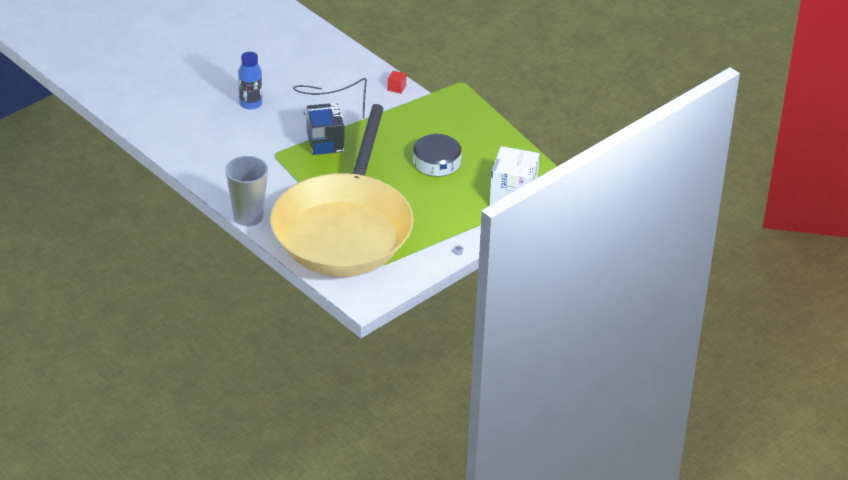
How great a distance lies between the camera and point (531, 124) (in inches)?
206.86

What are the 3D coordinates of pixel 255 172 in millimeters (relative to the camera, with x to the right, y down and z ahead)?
(-286, -115, 3745)

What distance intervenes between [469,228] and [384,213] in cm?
14.8

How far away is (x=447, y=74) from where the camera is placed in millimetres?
5395

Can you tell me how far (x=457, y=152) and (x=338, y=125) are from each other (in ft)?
0.70

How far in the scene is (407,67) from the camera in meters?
5.41

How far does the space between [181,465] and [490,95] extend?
4.574 feet

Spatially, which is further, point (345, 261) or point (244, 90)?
point (244, 90)

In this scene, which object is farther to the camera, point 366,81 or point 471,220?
point 366,81

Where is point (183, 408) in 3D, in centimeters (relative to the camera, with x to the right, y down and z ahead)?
(-49.1, 34.4, 451.0)

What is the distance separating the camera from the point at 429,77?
5384mm

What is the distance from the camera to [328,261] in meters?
3.68

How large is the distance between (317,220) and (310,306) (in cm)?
100.8

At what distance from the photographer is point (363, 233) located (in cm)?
374.0

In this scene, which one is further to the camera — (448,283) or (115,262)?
(115,262)

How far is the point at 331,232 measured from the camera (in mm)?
3739

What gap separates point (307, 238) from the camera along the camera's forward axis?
146.70 inches
